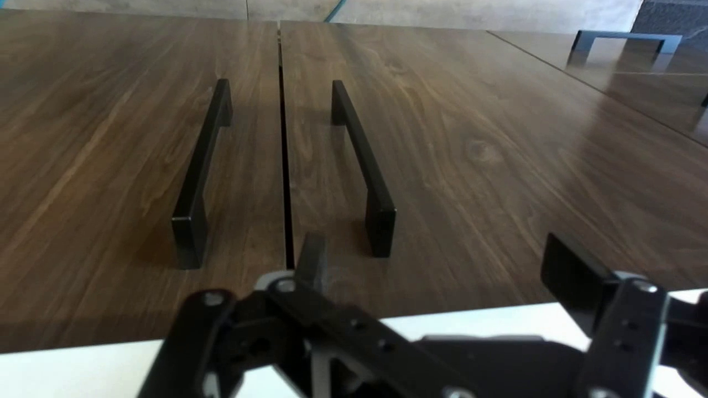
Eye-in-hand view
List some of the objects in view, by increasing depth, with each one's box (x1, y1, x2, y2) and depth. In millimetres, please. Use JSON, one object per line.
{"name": "brown wooden cabinet", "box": [0, 11, 285, 351], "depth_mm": 370}
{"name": "brown wooden cabinet", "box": [281, 23, 708, 316], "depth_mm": 373}

